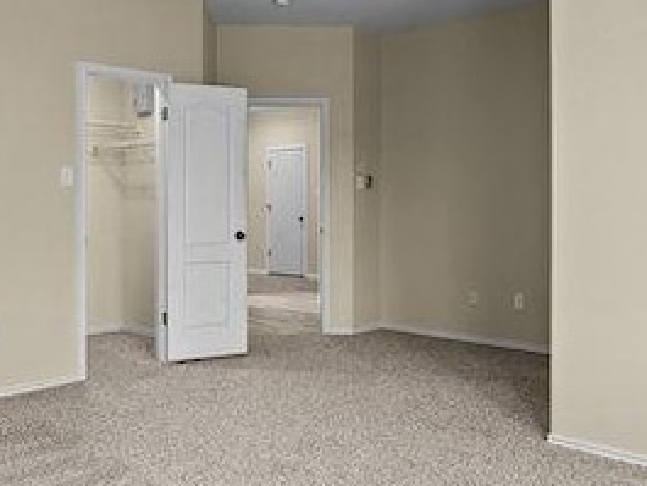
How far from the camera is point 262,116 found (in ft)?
36.2

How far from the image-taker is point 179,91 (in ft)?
17.5

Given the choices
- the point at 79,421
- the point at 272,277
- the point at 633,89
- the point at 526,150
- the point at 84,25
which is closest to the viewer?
the point at 633,89

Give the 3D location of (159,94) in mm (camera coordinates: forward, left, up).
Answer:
(5343, 1164, 1072)

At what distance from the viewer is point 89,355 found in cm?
571

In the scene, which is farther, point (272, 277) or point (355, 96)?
point (272, 277)

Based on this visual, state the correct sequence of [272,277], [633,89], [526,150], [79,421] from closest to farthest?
[633,89]
[79,421]
[526,150]
[272,277]

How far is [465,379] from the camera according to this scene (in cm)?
496

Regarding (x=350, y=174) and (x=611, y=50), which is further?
(x=350, y=174)

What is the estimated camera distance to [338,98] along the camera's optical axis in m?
6.52

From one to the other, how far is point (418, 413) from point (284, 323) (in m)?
3.13

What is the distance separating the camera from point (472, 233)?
20.6ft

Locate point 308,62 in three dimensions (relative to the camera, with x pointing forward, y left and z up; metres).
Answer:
(6.47, 0.12, 1.58)

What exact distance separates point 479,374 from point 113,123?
3.84 meters

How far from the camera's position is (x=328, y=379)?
16.3 ft

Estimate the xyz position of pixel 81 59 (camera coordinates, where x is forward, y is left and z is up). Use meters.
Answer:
(4.89, 1.57, 1.20)

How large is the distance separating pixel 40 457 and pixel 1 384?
1262mm

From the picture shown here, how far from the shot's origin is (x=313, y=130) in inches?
421

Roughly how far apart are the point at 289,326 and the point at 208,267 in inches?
65.7

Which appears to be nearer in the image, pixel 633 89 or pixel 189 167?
pixel 633 89

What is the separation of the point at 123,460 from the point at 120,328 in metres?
3.42

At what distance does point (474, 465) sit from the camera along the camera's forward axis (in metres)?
3.38

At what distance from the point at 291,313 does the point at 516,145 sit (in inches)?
118
